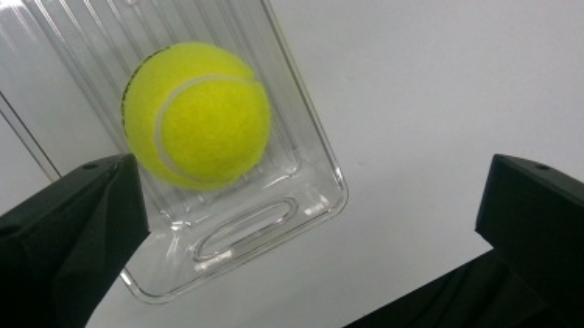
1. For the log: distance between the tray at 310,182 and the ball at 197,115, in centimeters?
roughly 11 cm
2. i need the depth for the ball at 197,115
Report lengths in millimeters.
roughly 127 mm
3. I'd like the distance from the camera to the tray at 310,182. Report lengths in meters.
roughly 0.22 m
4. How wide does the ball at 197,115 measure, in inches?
roughly 2 in
